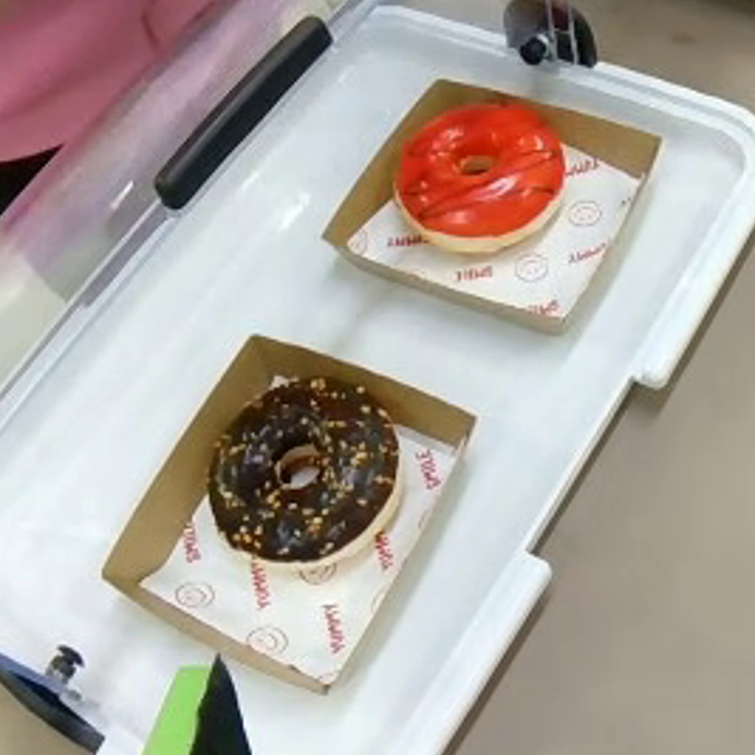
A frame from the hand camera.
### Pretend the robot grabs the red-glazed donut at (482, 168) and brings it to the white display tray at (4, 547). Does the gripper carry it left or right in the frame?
Left

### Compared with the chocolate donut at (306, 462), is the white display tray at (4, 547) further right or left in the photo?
Left

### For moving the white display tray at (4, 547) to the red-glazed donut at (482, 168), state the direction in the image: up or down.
Up

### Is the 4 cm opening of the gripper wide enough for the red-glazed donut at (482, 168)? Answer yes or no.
No

